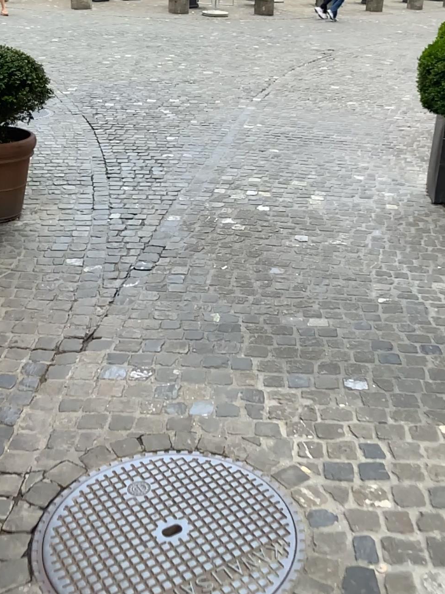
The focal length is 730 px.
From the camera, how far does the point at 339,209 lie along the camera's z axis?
15.5 feet

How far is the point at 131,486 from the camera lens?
2.26m

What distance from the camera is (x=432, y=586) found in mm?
1897

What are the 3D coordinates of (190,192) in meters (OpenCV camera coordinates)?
(-0.22, -0.71, 4.96)

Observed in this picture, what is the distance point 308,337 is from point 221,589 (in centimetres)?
142

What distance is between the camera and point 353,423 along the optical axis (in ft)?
8.43

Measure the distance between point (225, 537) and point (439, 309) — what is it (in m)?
1.78

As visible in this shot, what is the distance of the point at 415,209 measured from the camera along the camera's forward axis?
4.76 meters

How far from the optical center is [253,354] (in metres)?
3.01

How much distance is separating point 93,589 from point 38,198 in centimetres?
318

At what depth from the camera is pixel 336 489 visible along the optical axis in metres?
2.26

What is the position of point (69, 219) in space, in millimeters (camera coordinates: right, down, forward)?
(-903, -459, 4380)

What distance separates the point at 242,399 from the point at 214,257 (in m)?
1.36

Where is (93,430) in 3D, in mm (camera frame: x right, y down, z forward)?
(-426, 441, 2513)

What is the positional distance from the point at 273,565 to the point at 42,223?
2.84m

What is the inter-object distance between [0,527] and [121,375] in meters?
0.85

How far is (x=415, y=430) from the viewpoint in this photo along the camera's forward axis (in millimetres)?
2523

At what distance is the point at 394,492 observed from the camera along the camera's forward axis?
7.33 ft
